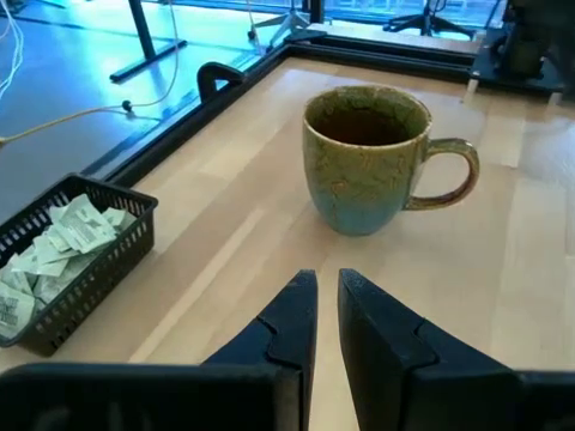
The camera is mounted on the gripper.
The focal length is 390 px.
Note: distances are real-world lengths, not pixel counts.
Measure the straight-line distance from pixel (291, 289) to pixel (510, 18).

60.5 centimetres

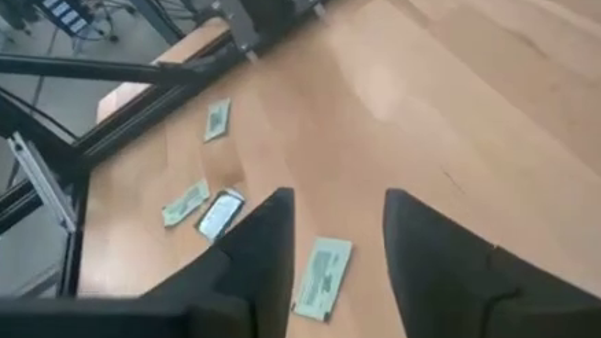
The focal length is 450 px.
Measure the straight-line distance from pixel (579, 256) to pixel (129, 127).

57.1 centimetres

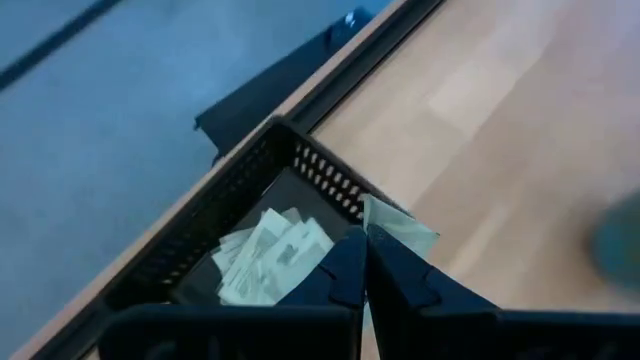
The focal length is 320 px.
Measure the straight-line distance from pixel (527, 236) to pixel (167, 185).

110.1 centimetres

